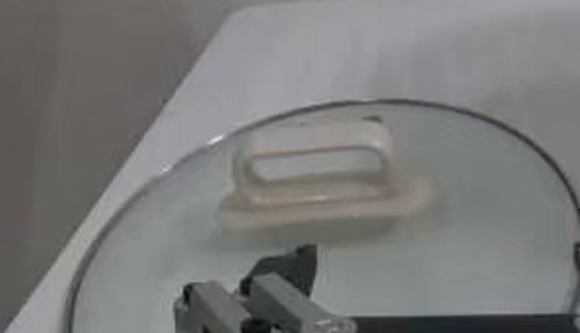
Find the distance between the spot at (53,322) and the camera.
=> 37.7cm.
Tell me which of the spot at (125,16) and the spot at (540,310) is more distant from the lens.
=> The spot at (125,16), it's more distant.
Could you estimate how far the spot at (407,55) is from the camera?
=> About 54.1cm from the camera.
Looking at this photo, what's the depth of the spot at (507,242)?
=> Depth: 33.7cm.
How much distance separates the camera from the spot at (331,240)?
=> About 37.2cm.
